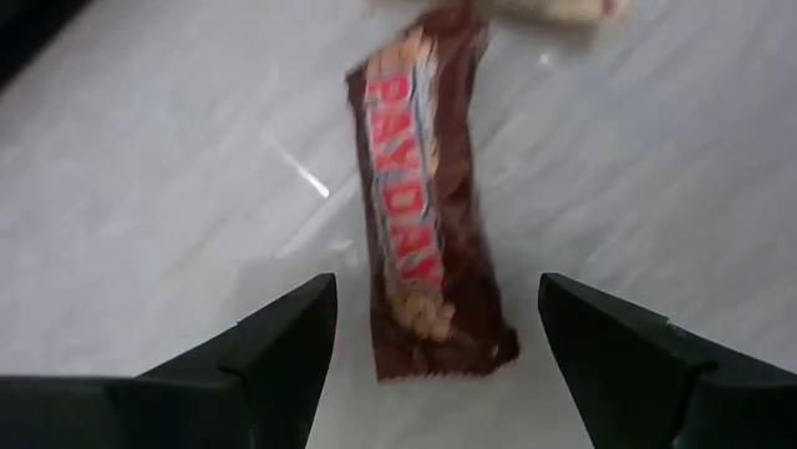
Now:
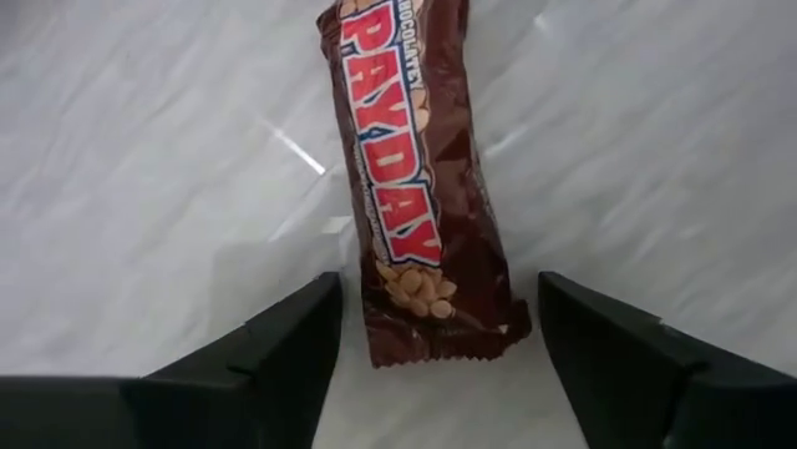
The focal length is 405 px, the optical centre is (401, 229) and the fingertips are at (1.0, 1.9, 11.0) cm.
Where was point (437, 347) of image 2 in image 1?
[436, 364]
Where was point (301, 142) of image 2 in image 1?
[323, 177]
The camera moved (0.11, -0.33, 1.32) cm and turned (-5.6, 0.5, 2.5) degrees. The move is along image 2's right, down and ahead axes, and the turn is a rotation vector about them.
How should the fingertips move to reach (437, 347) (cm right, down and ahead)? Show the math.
Same point in image 1: (436, 364)
Lens distortion: small
Without the rotation = (436, 364) rotated by (5.6, -0.5, -2.5) degrees = (436, 320)
Parallax in y = 320 − 347 = -27 px
Pixels from centre = 320 − 229 = 91 px
Depth = (focal length × move down − pixels from centre × move ahead) ÷ parallax = (405 × (-0.33) − 91 × 1.32) ÷ (-27) = (-133.65 − 120.12) ÷ (-27) = -253.77 ÷ (-27) = 9.4 cm
Right of the camera = (x − centre x) × depth ÷ focal length = (437 − 401) × 9.4 ÷ 405 = 0.8 cm
Down from the camera = (y − centre y) × depth ÷ focal length = (347 − 229) × 9.4 ÷ 405 = 2.7 cm
Offset = (right, down, depth) − fingertips = (0.8, 2.7, 9.4) − (1.0, 1.9, 11.0) = (-0.2, 0.8, -1.6) cm
Is that point where the fingertips would close? yes
